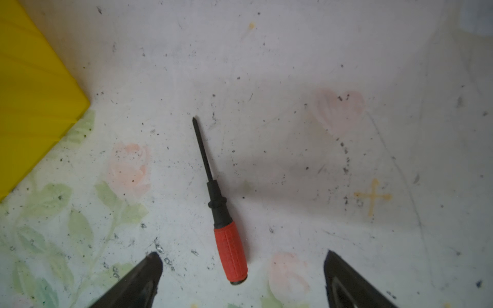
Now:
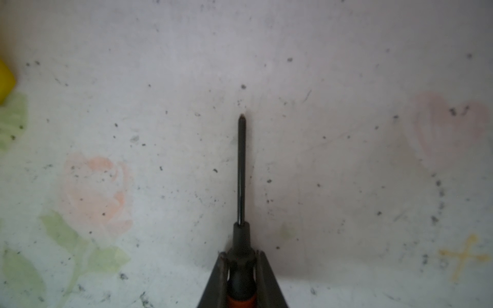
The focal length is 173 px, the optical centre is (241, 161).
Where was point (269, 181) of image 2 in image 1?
[233, 151]
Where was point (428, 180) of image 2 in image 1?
[335, 143]
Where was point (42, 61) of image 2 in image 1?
[105, 92]
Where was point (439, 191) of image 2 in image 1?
[344, 150]
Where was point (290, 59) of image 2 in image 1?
[238, 78]
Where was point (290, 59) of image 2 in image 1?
[239, 78]
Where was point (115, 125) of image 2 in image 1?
[142, 123]
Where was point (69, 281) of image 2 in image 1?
[109, 231]
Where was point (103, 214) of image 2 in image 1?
[132, 181]
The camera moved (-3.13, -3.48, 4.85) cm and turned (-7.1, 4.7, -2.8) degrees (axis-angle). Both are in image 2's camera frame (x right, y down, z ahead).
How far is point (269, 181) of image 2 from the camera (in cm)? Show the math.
In image 1: (233, 151)
Lens distortion: small
With the camera's turn undone = (233, 151) rotated by (7.1, -4.7, 2.8) degrees = (219, 128)
Parallax in y = 128 − 181 = -53 px
Pixels from centre = 128 − 161 = -33 px
Depth = (focal length × move down − pixels from centre × move ahead) / parallax = (173 × (-3.48) − (-33) × 4.85) / (-53) = (-602.04 − (-160.05)) / (-53) = -441.99 / (-53) = 8.3 cm
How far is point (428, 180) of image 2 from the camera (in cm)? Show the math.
In image 1: (335, 143)
Lens distortion: small
With the camera's turn undone = (335, 143) rotated by (7.1, -4.7, 2.8) degrees = (320, 126)
Parallax in x = 320 − 428 = -108 px
Pixels from centre = 320 − 241 = 79 px
Depth = (focal length × move right − pixels from centre × move ahead) / parallax = (173 × (-3.13) − 79 × 4.85) / (-108) = (-541.49 − 383.15) / (-108) = -924.64 / (-108) = 8.6 cm
